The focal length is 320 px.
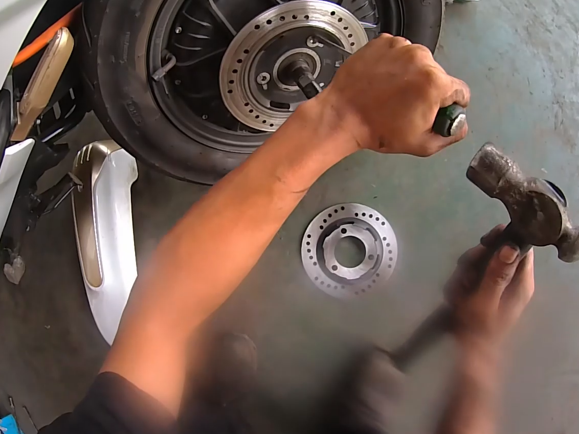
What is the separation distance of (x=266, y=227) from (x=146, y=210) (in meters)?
0.48

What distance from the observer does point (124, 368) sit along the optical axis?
19.3 cm

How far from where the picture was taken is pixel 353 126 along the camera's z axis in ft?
0.71

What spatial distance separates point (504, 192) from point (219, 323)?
56.2 centimetres

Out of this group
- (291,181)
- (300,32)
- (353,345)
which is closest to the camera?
(291,181)

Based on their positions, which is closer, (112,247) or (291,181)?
(291,181)

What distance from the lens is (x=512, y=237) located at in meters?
0.19

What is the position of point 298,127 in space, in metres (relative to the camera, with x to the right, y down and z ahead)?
(0.006, -0.067, 0.229)

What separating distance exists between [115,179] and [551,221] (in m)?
0.70

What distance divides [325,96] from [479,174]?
0.13m

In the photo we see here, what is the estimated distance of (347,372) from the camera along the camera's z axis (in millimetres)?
558

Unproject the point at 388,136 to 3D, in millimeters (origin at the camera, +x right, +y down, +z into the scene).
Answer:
(71, -58, 213)

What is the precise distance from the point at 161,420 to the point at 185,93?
34.3cm

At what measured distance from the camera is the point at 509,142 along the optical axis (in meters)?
0.53

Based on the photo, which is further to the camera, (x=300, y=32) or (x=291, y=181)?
(x=300, y=32)

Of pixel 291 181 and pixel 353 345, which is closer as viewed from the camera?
pixel 291 181

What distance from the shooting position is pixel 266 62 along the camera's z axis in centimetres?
30.7

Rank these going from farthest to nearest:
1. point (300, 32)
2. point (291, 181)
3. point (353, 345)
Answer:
point (353, 345) > point (300, 32) > point (291, 181)

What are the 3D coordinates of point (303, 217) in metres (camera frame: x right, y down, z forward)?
(0.025, 0.000, 0.582)

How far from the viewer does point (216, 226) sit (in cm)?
23.4

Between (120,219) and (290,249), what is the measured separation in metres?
0.36

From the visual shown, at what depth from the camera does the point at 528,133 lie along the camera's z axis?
516 mm

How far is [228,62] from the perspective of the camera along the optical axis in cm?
28.5
